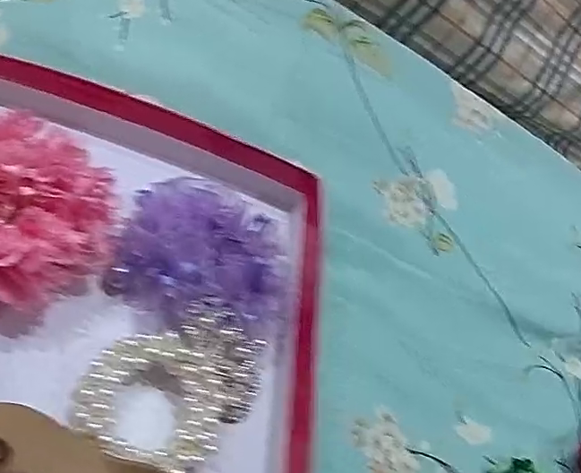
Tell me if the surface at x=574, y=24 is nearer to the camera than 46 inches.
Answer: yes
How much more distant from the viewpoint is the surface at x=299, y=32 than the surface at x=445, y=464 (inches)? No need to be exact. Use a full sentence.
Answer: The depth offset of the surface at x=299, y=32 relative to the surface at x=445, y=464 is 5 inches.
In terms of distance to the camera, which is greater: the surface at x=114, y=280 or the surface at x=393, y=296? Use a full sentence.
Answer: Comparing how far the surface at x=114, y=280 and the surface at x=393, y=296 are from the camera, the farther is the surface at x=393, y=296.
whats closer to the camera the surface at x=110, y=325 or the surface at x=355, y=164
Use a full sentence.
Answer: Checking the surface at x=110, y=325 against the surface at x=355, y=164, the one with less depth is the surface at x=110, y=325.
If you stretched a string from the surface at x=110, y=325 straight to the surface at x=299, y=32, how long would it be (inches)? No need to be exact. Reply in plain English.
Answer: Straight-line distance, the surface at x=110, y=325 to the surface at x=299, y=32: 10 inches.
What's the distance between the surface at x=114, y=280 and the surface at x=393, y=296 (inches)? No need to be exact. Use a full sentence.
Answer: A straight line from the surface at x=114, y=280 to the surface at x=393, y=296 would be 7 inches long.
